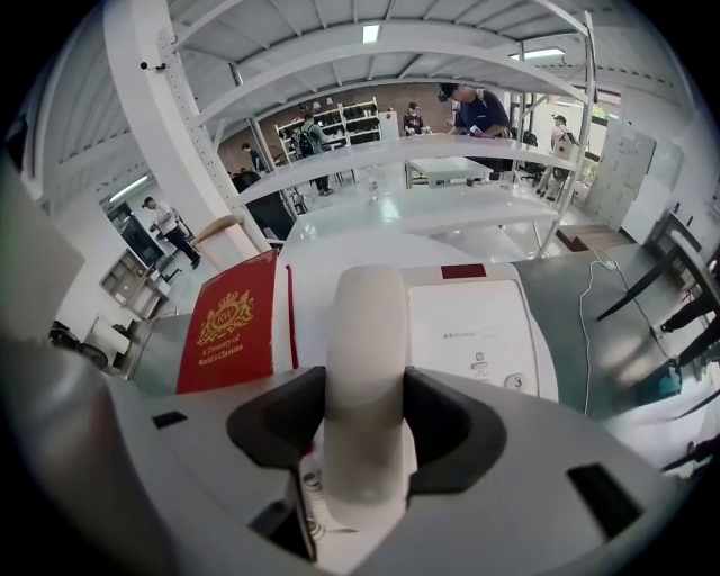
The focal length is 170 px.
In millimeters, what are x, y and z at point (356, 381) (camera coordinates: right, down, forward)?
(-4, 51, 84)

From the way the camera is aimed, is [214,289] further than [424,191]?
No

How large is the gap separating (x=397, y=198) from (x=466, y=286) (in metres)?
1.227

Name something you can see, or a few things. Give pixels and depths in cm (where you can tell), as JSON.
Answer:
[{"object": "telephone handset", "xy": [366, 370], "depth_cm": 8.6}, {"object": "strip light", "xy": [370, 32]}]

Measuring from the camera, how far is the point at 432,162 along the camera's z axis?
4.426 feet

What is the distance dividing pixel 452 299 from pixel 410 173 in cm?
188.4

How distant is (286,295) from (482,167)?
1760 millimetres

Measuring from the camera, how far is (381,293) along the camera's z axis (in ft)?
0.338

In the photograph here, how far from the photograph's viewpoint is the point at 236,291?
20.6 cm

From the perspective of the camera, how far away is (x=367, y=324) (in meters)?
0.096

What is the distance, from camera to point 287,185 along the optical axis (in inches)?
24.83

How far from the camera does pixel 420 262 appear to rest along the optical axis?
0.239 meters

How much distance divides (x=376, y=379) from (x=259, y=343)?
0.129m

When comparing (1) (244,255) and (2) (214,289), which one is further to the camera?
(1) (244,255)

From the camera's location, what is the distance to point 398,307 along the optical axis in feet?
0.333

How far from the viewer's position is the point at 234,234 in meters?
0.726

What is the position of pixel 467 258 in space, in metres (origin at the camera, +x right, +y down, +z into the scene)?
(0.153, -0.042, 0.226)

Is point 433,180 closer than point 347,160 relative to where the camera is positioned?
No
